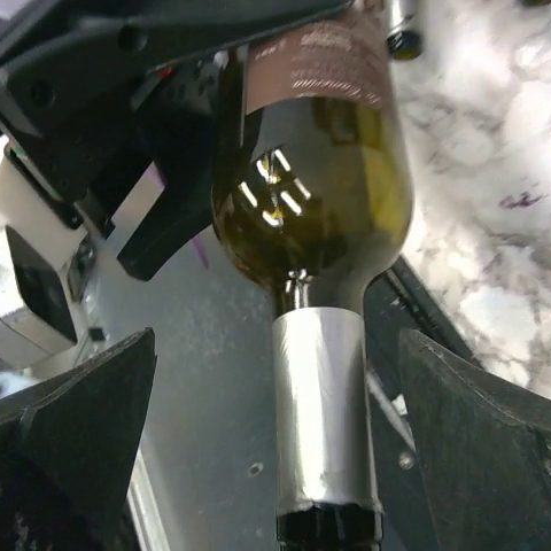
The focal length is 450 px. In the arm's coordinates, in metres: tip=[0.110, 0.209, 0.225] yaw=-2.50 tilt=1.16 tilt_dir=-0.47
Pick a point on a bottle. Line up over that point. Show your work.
Bottle: at (311, 194)
Going straight down, the gripper lands at: (520, 325)
Offset right in the picture ≈ 0.022 m, ignoring height (the point only appears left of the landing spot because of the viewpoint)
Offset up in the picture ≈ 0.044 m
Picture right, in the arm's axes = (cos(yaw), sin(yaw)) = (cos(-2.50), sin(-2.50)) = (-0.801, -0.598)
Picture up, in the arm's axes = (-sin(yaw), cos(yaw)) = (0.598, -0.801)
Move = offset right × picture right + offset up × picture up = 0.022 × (-0.801, -0.598) + 0.044 × (0.598, -0.801) = (0.009, -0.048) m
New position = tip + move = (0.110, 0.209) + (0.009, -0.048) = (0.119, 0.161) m
Distance to move = √(0.009² + (-0.048)²) = 0.049 m
Already lined up (within 0.02 m)? 0.049 ≥ 0.02, so no
